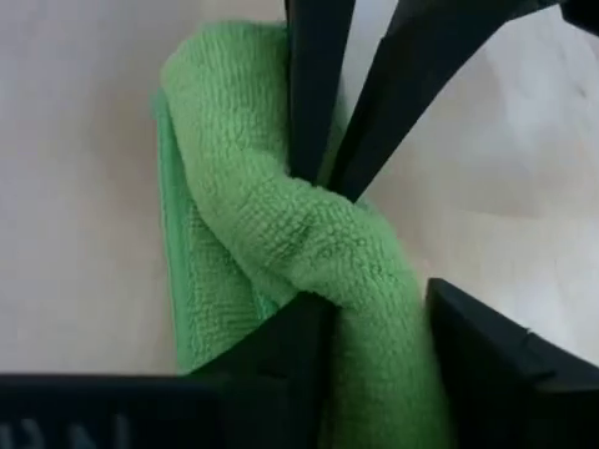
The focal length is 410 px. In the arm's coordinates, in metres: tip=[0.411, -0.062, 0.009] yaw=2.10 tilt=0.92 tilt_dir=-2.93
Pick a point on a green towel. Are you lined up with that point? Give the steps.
Green towel: pixel (268, 237)
Where the gripper would land if it went straight down: (377, 298)
Offset right in the image ≈ -0.032 m
Offset up in the image ≈ 0.008 m
Image right, in the arm's axes = (cos(yaw), sin(yaw)) = (cos(2.10), sin(2.10)) = (-0.505, 0.863)
Image up, in the arm's axes = (-sin(yaw), cos(yaw)) = (-0.863, -0.505)
Move = offset right × image right + offset up × image up = -0.032 × (-0.505, 0.863) + 0.008 × (-0.863, -0.505) = (0.009, -0.032) m
New position = tip + move = (0.411, -0.062) + (0.009, -0.032) = (0.420, -0.094) m
Distance to move = √(0.009² + (-0.032)²) = 0.033 m
Lined up (within 0.02 m)? 0.033 ≥ 0.02, so no
